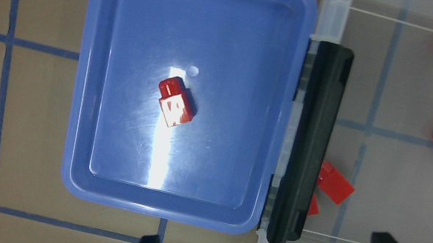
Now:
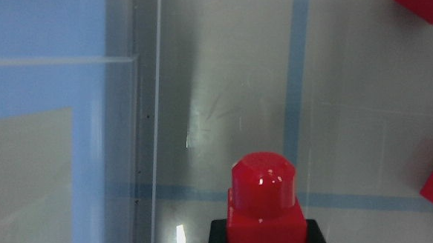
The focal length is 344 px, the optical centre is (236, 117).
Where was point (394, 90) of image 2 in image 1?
[429, 85]
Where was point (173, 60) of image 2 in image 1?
hidden
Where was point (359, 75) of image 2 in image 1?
[415, 75]
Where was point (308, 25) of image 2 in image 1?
[397, 46]
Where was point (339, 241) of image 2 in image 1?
[387, 155]
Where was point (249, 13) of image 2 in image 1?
[371, 35]
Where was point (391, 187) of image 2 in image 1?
[418, 132]
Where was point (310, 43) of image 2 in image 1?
[396, 55]
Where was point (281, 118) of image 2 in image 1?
[374, 89]
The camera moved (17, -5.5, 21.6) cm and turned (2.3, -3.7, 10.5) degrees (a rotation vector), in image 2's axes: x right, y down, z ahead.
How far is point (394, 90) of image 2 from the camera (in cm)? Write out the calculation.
Same point in image 1: (429, 85)
Lens distortion: small
With the camera's turn undone = (429, 85) rotated by (-2.3, 3.7, -10.5) degrees = (450, 60)
Shift in x = 450 - 394 = 56 px
Pixels from centre = 450 - 236 = 214 px
Depth = (focal length * move right - pixels from centre * move ahead) / shift = (344 * 17 - 214 * 21.6) / 56 = (5848 - 4622.4) / 56 = 1225.6 / 56 = 21.9 cm
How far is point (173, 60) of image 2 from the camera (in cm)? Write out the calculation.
Same point in image 1: hidden, so can't triangulate
Estimated depth ≈ 21.7 cm
